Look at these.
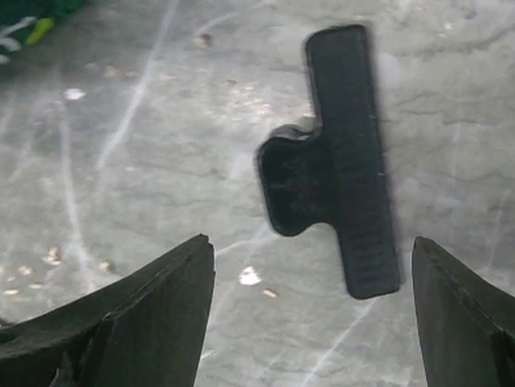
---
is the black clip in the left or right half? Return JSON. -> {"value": "right"}
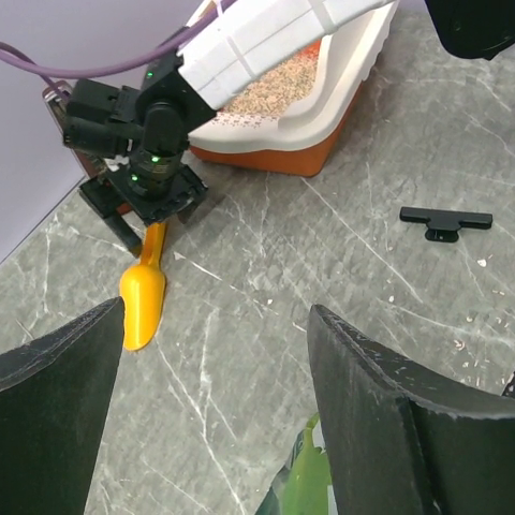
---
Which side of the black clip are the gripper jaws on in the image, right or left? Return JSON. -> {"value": "left"}
